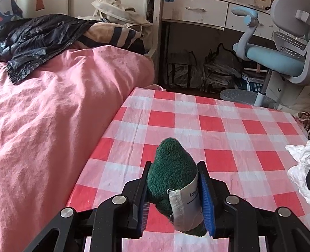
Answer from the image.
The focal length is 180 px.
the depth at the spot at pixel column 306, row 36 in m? 0.472
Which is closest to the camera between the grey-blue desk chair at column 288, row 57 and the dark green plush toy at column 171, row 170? dark green plush toy
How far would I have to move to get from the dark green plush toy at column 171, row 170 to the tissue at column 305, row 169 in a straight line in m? 0.089
